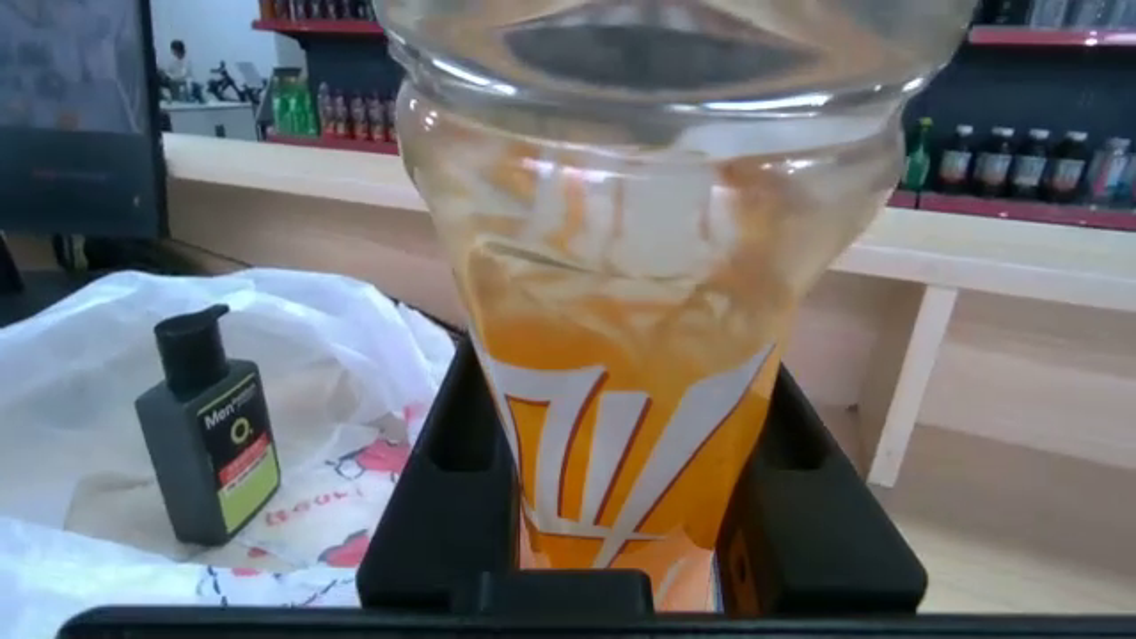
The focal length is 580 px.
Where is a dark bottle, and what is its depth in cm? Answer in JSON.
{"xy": [955, 158], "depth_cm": 152.7}
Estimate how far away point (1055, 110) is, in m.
1.558
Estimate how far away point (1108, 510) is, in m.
0.395
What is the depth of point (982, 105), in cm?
161.2
